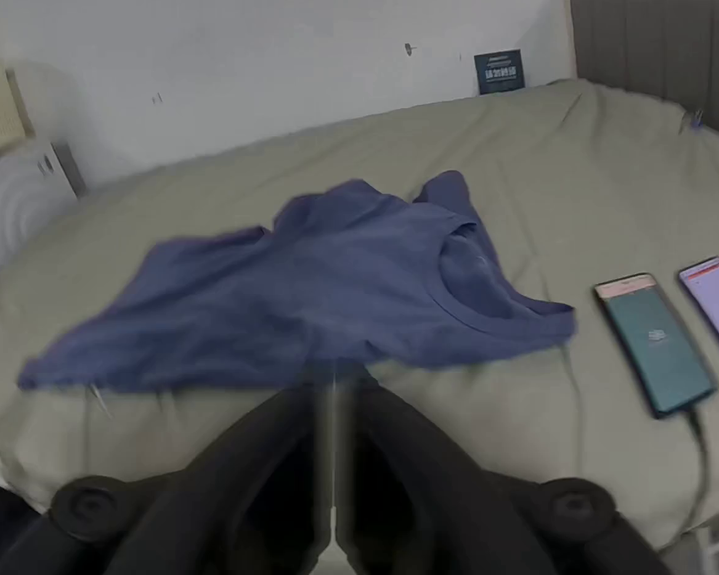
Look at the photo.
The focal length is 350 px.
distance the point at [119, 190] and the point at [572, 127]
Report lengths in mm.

1400

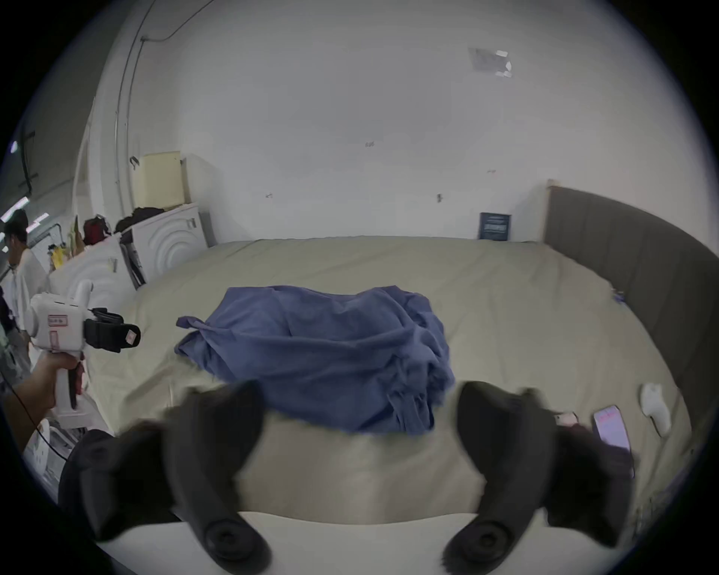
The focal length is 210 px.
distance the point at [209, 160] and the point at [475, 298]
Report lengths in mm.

1812

